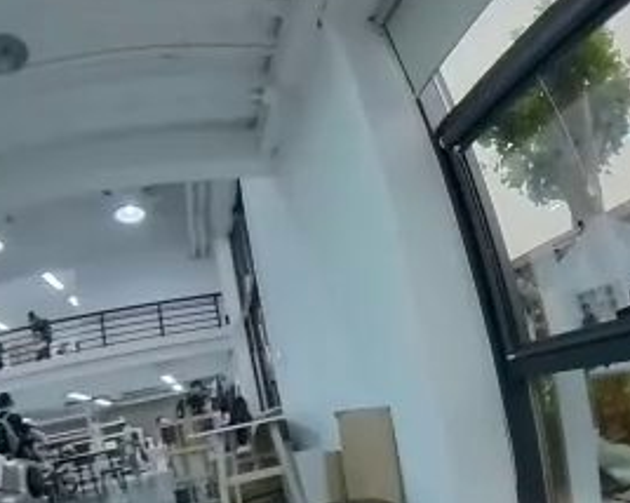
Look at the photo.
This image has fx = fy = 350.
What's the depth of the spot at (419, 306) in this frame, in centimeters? The depth is 104.4 cm.
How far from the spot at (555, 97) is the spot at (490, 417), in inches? It comes to 38.8 in.
